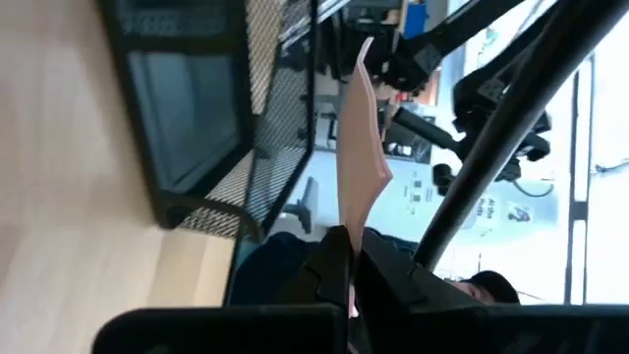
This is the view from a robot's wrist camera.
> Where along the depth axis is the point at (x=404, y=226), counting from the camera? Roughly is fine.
Roughly 249 centimetres
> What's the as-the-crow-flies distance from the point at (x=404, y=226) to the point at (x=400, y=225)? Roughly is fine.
Roughly 3 centimetres
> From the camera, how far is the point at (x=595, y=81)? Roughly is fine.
Roughly 251 centimetres
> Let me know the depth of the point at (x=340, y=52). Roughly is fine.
Roughly 49 centimetres
